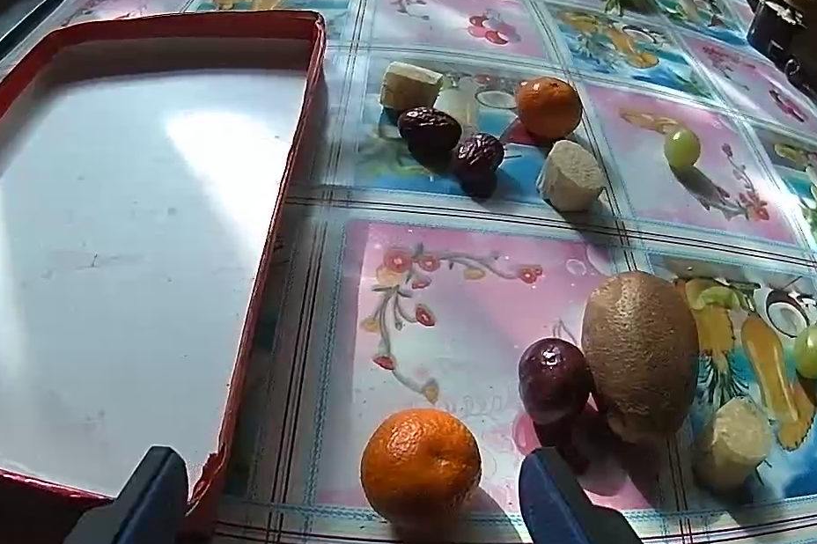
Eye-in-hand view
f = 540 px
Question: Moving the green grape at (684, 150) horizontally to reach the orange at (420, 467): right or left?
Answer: left

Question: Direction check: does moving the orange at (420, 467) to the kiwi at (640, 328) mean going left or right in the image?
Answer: right

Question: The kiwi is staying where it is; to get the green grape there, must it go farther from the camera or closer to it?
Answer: closer

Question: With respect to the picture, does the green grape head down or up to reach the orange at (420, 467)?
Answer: down

